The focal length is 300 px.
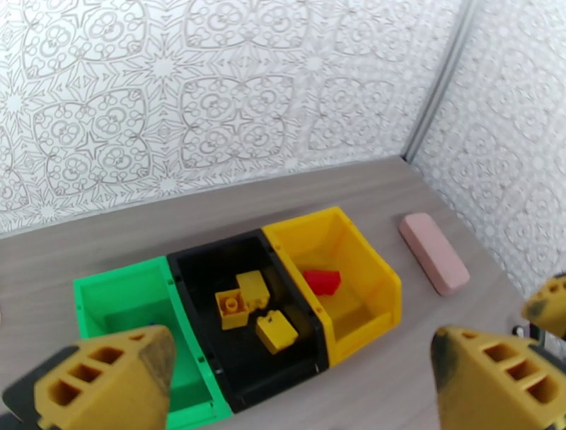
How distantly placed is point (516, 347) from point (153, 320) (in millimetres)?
362

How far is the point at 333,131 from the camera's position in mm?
581

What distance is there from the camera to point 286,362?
31.3 centimetres

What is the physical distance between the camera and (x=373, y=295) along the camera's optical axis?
37.6 centimetres

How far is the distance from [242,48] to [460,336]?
16.56 inches

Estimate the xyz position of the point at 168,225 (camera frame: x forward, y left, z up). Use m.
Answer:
(0.421, 0.197, -0.030)

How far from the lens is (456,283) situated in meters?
0.418

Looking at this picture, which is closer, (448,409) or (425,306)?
(448,409)

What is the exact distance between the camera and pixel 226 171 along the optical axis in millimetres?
524

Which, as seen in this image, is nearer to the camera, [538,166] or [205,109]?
[205,109]

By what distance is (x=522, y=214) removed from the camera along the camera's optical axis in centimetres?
50.7

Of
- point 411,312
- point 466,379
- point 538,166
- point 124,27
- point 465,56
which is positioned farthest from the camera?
point 465,56

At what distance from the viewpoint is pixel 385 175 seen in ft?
2.127

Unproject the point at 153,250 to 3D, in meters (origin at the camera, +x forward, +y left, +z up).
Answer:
(0.385, 0.206, -0.064)

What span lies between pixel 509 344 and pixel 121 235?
46.1cm

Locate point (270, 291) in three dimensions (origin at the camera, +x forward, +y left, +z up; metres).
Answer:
(0.354, 0.032, -0.104)

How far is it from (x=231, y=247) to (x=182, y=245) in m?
0.115

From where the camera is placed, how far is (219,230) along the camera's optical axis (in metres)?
0.439

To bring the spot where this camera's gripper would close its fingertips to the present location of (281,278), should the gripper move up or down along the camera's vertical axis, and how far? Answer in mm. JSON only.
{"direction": "down", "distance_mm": 30}

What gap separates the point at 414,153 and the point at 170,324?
700mm

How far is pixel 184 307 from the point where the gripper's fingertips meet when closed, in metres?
0.216

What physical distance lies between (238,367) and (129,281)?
157 millimetres

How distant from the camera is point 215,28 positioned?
33.3 cm

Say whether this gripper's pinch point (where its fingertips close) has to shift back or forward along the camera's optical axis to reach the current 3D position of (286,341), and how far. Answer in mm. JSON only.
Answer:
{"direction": "forward", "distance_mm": 215}

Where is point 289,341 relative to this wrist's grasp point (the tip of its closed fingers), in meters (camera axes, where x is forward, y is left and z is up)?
(0.217, 0.010, -0.103)

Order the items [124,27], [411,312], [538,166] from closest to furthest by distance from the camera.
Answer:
[124,27], [411,312], [538,166]
